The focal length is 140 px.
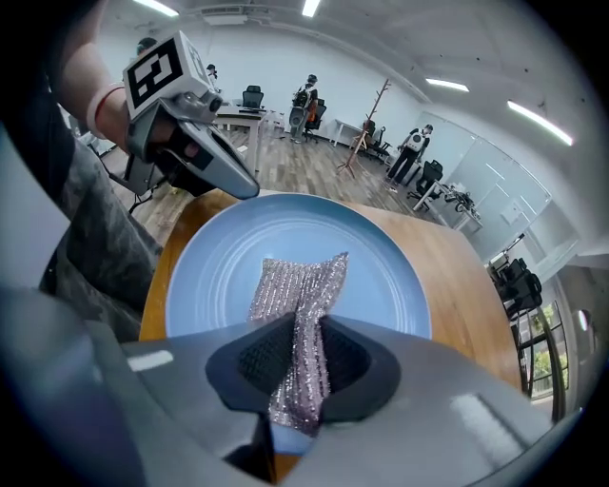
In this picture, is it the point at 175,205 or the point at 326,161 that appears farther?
the point at 326,161

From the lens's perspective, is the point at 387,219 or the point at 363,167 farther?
the point at 363,167

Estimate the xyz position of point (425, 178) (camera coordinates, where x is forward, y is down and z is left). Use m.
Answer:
(2.292, -1.370, -2.517)

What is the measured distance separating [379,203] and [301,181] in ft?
4.30

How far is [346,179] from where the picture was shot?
7.734 ft

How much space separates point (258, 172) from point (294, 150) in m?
1.36

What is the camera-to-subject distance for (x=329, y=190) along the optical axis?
1.91 metres

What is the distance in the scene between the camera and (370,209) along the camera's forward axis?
0.944ft

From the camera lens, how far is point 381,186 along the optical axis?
8.784 ft

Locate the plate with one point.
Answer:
(386,277)

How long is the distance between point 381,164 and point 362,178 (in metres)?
2.47

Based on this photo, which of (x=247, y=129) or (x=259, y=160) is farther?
(x=247, y=129)

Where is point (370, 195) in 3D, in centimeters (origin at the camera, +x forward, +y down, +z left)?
(223.1, -82.8, -112.4)

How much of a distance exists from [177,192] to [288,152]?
6.802 ft

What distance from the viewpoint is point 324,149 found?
3.22 metres

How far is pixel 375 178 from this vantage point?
292.1 centimetres

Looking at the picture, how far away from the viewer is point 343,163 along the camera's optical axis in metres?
2.94

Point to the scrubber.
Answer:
(301,284)

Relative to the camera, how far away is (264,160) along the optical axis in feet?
6.74
